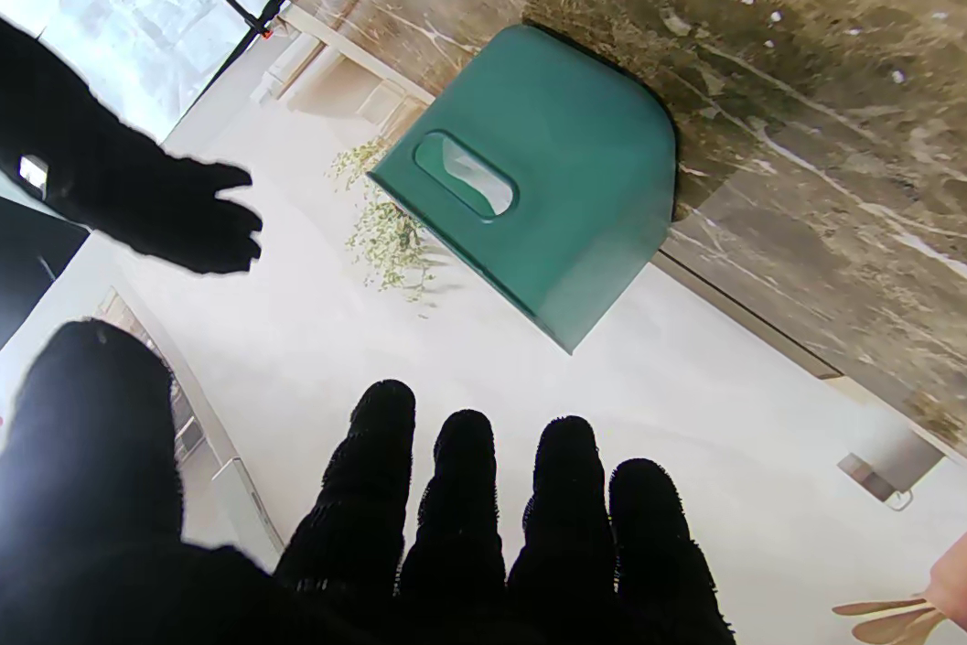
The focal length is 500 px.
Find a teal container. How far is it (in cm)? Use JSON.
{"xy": [531, 166], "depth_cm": 29.5}
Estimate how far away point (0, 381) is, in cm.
110.7
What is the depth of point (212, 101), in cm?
111.6
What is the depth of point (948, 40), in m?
0.148
